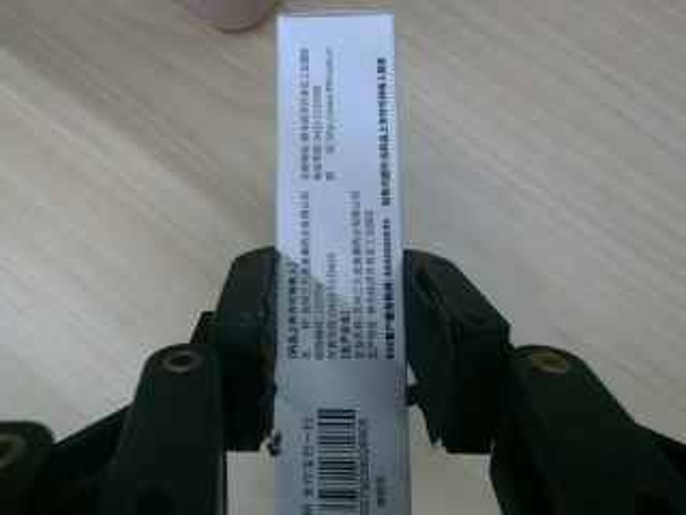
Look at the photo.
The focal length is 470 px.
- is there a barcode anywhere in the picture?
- yes, there's a barcode printed near the bottom.
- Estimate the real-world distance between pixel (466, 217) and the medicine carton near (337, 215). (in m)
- around 0.130 m
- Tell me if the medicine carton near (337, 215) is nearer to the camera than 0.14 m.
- yes
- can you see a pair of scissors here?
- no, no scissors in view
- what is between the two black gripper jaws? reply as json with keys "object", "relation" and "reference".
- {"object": "white printed carton", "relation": "between", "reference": "black gripper jaws"}
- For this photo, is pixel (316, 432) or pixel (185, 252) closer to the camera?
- pixel (316, 432)
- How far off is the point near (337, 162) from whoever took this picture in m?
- around 0.098 m
